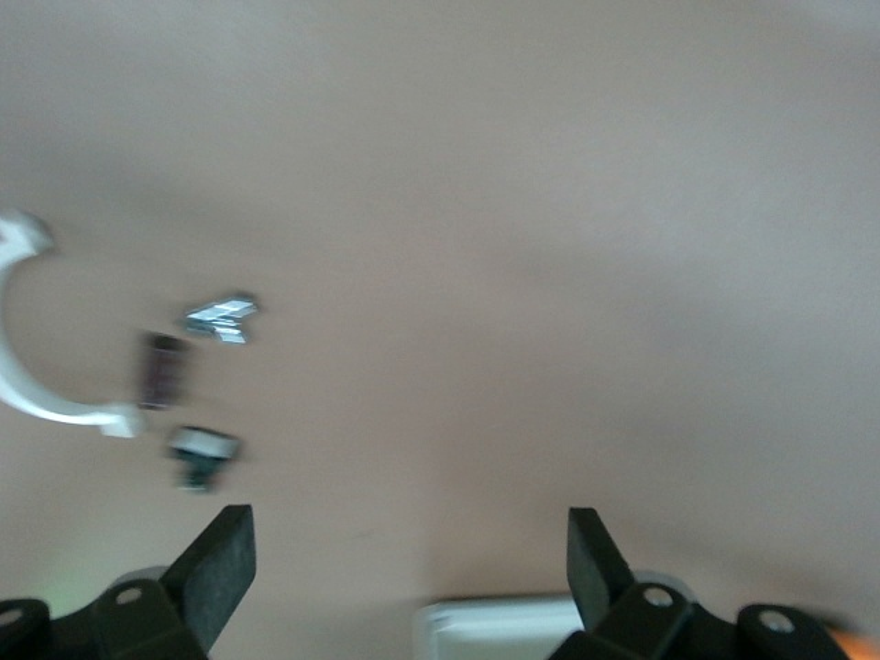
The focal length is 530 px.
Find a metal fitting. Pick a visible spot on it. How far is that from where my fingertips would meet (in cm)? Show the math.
Where the fingertips would meet: at (410, 537), depth ≈ 16.4 cm
Metal fitting: at (220, 318), depth ≈ 44.2 cm
Ahead = object depth - fingertip depth = 44.2 - 16.4 = 27.8 cm
Right of the fingertips ≈ -17.6 cm
Down from the fingertips ≈ -7.7 cm
Straight-line distance = sqrt(ahead^2 + right^2 + down^2) = sqrt(27.8^2 + (-17.6)^2 + (-7.7)^2) = 33.8 cm
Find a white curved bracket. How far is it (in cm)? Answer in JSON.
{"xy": [47, 404], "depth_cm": 46.8}
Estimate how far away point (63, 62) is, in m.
0.387
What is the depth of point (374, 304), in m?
0.460
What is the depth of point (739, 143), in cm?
42.6
